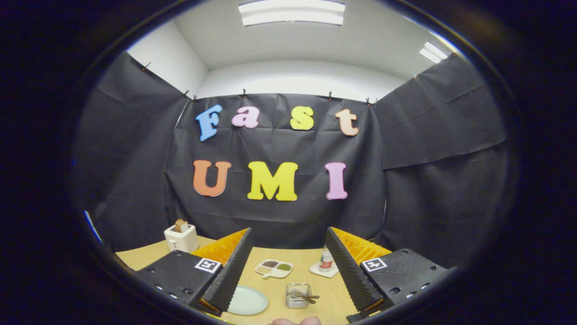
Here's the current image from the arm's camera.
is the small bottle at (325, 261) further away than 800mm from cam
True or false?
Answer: false
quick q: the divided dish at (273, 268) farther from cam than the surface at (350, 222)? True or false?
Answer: false
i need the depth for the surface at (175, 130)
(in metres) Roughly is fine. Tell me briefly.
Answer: The distance from the camera to the surface at (175, 130) is 0.92m.
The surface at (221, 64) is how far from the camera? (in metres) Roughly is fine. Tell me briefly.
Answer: The camera is separated from the surface at (221, 64) by 1.44m.
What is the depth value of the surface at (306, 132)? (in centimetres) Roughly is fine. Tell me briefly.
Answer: The surface at (306, 132) appears at a camera distance of 103cm.
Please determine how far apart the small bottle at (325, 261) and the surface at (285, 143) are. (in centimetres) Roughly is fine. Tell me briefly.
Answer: distance from the small bottle at (325, 261) to the surface at (285, 143) is roughly 85cm
